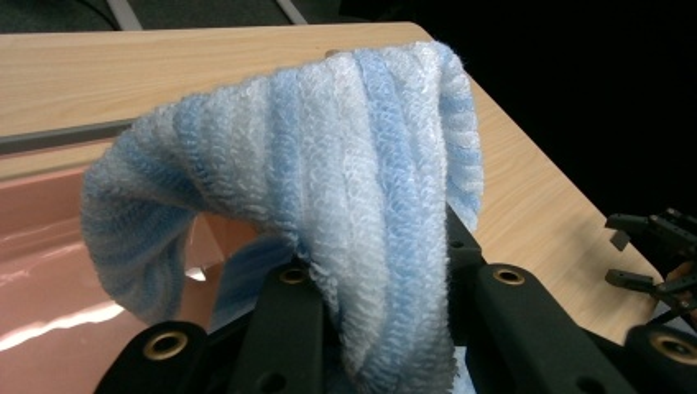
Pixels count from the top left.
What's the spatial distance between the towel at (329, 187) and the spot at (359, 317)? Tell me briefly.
roughly 2.6 centimetres
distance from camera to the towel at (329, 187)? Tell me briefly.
Roughly 7.1 centimetres.
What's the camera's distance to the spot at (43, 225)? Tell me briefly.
Close to 26.0 centimetres.
